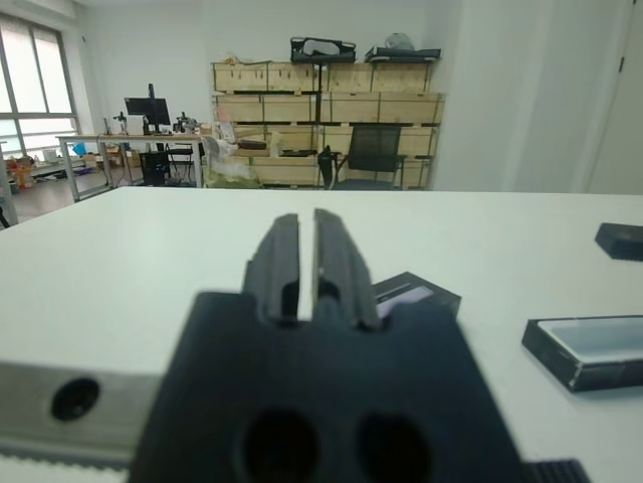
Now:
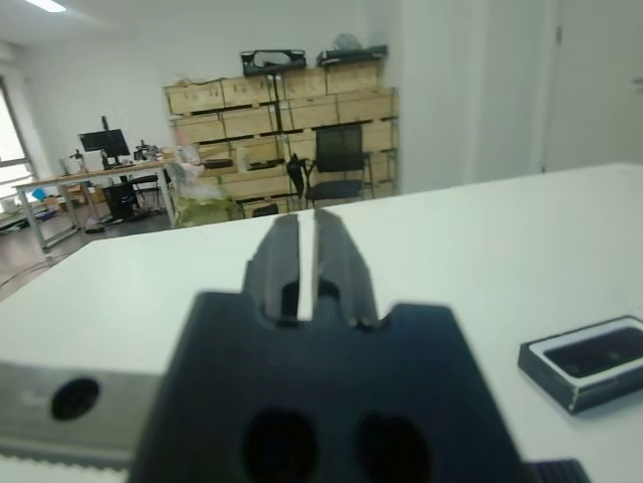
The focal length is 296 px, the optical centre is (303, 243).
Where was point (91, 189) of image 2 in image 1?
[129, 153]
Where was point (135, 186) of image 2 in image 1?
[170, 157]
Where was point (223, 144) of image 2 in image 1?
[260, 127]
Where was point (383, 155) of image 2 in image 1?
[417, 161]
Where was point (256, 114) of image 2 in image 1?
[297, 101]
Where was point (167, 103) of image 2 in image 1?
[212, 78]
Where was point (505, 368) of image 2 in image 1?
[509, 346]
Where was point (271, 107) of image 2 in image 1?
[313, 96]
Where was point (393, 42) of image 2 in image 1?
[447, 47]
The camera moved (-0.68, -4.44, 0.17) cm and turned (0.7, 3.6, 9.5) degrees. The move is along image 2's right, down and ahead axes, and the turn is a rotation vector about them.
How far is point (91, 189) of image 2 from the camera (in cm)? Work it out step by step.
In image 1: (129, 153)
Lens distortion: small
Corrected for the turn = (129, 153) rotated by (-0.7, -3.6, -9.5) degrees = (91, 186)
Shift in y = 186 - 189 = -3 px, too small to triangulate
Depth ≈ 366.4 cm
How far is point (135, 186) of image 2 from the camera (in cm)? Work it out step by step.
In image 1: (170, 157)
Lens distortion: small
Corrected for the turn = (170, 157) rotated by (-0.7, -3.6, -9.5) degrees = (135, 184)
Shift in y = 184 - 186 = -2 px, too small to triangulate
Depth ≈ 360.3 cm
